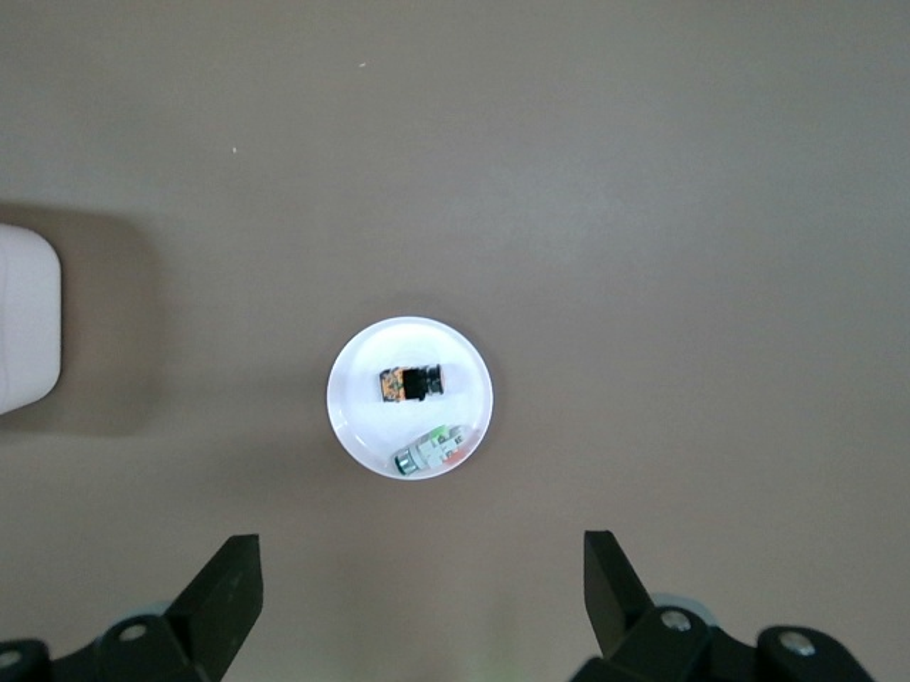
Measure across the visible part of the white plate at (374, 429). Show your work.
Actual size: about 18.5 cm
Opposite edges: (327, 398), (492, 398)
Size in pixels = 492 - 327 = 165 px
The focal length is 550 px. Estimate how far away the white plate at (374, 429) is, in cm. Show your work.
Distance = focal length * actual size / size in pixels = 550 * 18.5 / 165 = 61.7 cm
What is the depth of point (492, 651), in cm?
66.3
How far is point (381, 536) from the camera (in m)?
0.648
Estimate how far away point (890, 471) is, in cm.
63.2
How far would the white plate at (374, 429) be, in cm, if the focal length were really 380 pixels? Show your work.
Distance = focal length * actual size / size in pixels = 380 * 18.5 / 165 = 42.6 cm
